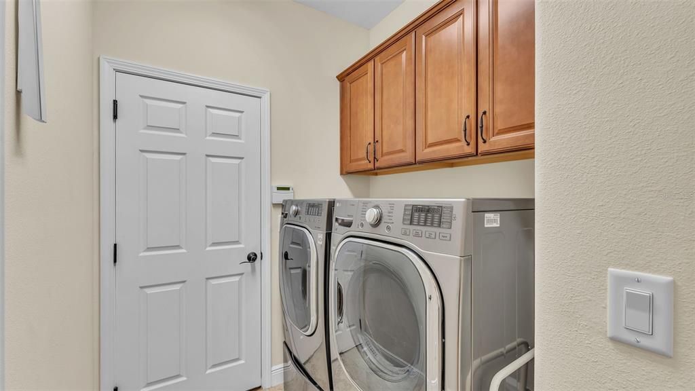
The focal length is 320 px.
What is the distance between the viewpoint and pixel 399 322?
117 cm

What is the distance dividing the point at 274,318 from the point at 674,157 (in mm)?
2239

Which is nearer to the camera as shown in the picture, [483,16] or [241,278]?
[483,16]

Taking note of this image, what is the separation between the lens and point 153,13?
187cm

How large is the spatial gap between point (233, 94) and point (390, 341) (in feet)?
5.85

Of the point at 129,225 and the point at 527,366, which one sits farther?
the point at 129,225

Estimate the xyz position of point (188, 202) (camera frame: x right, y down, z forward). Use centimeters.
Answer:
(-98, 4, 196)

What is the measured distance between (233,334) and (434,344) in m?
1.58

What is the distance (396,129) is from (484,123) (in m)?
0.63

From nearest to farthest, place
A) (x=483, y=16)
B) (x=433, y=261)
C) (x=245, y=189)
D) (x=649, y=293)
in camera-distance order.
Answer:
(x=649, y=293), (x=433, y=261), (x=483, y=16), (x=245, y=189)

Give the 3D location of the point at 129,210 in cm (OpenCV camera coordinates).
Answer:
(-123, 9, 179)

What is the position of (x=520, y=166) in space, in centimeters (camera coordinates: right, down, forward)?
(90, -15, 165)

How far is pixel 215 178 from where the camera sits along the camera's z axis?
204 cm

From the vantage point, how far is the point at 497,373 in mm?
1039

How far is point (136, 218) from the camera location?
5.94 ft

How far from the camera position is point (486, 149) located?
1.47m

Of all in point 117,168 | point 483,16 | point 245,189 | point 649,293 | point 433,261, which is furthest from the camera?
point 245,189

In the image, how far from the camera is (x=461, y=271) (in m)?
0.94

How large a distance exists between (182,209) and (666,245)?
2.09 m

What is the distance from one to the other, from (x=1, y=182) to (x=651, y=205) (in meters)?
1.07

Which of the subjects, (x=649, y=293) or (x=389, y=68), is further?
(x=389, y=68)

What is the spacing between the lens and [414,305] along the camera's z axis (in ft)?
3.59

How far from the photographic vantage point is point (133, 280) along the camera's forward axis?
5.93 feet
